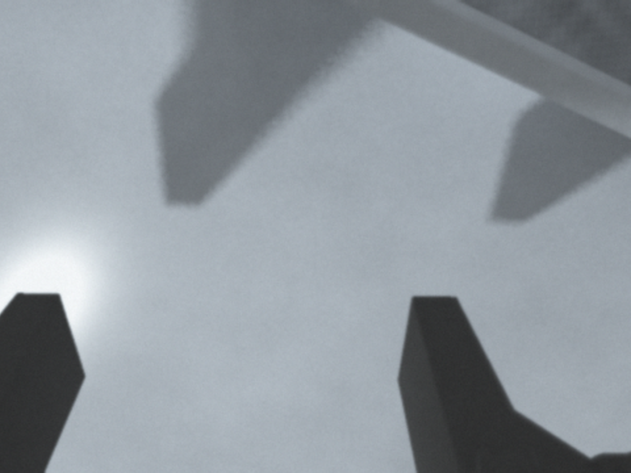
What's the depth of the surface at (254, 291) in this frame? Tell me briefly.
Looks like 0.126 m.
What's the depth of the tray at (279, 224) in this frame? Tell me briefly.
Looks like 0.116 m.
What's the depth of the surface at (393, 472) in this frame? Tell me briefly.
Looks like 0.161 m.
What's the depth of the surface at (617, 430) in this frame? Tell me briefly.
Looks like 0.150 m.
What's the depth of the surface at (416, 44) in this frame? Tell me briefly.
Looks like 0.096 m.
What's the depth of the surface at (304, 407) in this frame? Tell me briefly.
Looks like 0.147 m.
